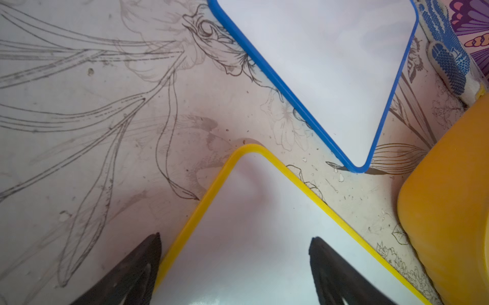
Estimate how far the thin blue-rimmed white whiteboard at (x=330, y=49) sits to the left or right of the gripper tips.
That's 9.2 cm right.
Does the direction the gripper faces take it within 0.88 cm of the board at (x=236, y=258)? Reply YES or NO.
NO
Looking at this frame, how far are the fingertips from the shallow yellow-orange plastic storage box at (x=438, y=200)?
About 18.6 cm.
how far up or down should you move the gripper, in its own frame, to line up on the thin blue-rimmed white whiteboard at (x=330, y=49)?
Move the gripper 9.5 cm up.
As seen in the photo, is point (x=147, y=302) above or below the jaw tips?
Point (x=147, y=302) appears below the jaw tips in the photo.
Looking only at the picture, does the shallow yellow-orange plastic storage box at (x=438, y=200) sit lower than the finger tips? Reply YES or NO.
NO.
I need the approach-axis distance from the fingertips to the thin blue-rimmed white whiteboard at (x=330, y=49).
13.0 cm forward.
